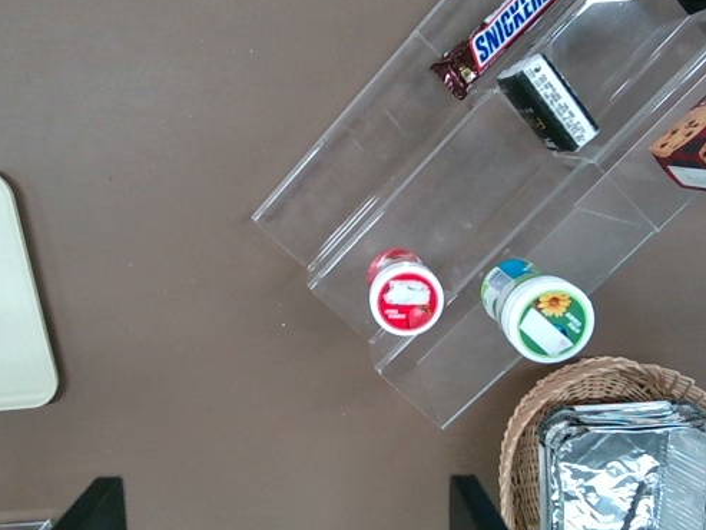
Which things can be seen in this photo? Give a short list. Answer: Clear tiered tray, candy bar, black pack, cookie box, two canisters, wicker basket, silver package, pale board-like object
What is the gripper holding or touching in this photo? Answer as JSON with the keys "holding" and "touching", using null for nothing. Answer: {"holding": null, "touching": null}
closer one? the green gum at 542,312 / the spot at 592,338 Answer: the green gum at 542,312
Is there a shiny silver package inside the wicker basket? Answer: Yes, there is.
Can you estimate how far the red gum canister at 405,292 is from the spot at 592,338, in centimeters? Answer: roughly 29.9 cm
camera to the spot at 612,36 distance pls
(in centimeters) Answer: roughly 52.4 cm
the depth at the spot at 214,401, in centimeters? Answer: roughly 60.9 cm
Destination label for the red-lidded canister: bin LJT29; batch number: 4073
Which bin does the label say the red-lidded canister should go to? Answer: The red-lidded canister should go to bin LJT29.
